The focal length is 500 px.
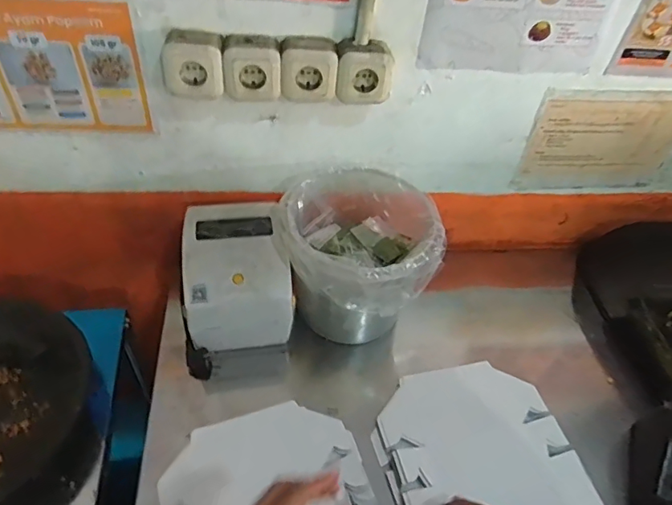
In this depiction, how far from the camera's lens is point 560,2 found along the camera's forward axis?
0.733 metres

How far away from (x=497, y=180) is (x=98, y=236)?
2.675 ft

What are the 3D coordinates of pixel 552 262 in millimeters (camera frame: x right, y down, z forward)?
(511, 24, 1170)

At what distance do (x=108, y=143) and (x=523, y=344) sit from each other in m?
1.177

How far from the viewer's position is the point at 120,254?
105.9cm

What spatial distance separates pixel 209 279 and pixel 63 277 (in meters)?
0.472

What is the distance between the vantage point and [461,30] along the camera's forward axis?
2.469 feet

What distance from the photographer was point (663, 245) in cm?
105.3

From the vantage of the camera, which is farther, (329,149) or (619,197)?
(619,197)

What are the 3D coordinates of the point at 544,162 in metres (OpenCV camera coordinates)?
(0.406, -0.174, 0.965)

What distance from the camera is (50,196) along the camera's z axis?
0.910 m

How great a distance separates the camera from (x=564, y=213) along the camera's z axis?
3.471 feet

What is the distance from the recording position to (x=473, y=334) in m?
1.390

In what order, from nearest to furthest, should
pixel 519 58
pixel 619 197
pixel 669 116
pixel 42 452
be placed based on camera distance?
1. pixel 42 452
2. pixel 519 58
3. pixel 669 116
4. pixel 619 197

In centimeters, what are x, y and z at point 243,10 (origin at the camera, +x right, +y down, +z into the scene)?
(-13.1, -34.1, 70.2)

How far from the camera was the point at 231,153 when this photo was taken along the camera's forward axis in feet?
2.810

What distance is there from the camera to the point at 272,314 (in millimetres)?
821

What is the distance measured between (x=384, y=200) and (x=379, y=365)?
0.343 m

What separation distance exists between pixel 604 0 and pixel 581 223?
1.606 ft

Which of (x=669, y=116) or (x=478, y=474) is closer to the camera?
(x=478, y=474)

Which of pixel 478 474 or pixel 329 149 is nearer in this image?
pixel 478 474

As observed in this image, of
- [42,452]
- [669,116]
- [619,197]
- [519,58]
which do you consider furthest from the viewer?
[619,197]

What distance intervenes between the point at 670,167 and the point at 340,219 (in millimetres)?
689
